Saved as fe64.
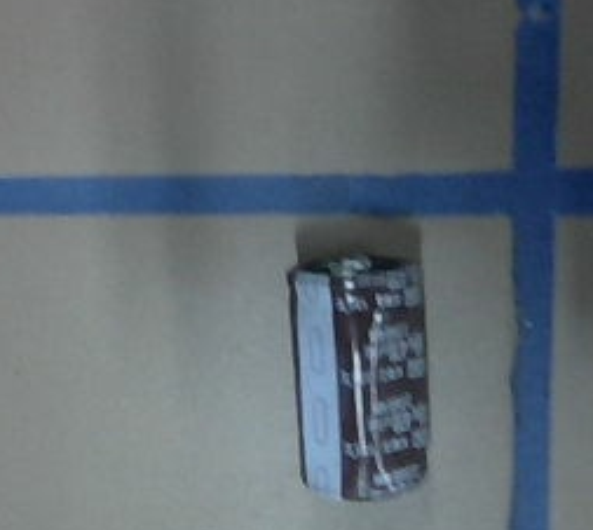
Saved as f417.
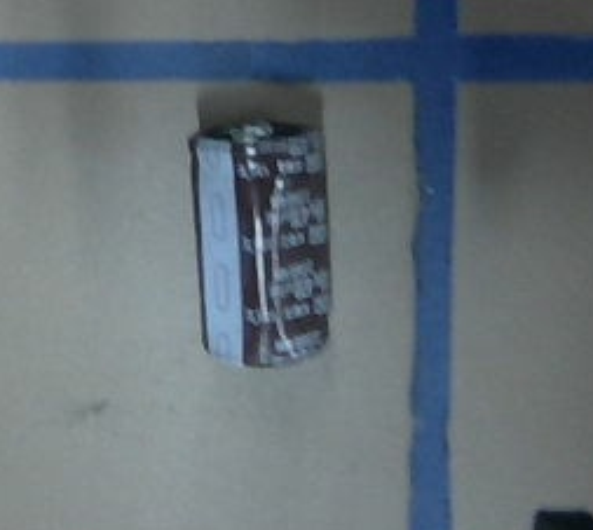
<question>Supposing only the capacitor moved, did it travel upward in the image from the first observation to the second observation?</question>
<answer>yes</answer>
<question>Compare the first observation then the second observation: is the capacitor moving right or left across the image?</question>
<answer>left</answer>
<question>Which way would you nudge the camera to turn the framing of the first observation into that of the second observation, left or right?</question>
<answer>right</answer>
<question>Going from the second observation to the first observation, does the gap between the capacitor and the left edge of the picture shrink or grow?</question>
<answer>grow</answer>
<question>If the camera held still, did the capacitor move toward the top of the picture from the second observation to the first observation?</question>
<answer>no</answer>
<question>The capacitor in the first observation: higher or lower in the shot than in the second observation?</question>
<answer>lower</answer>
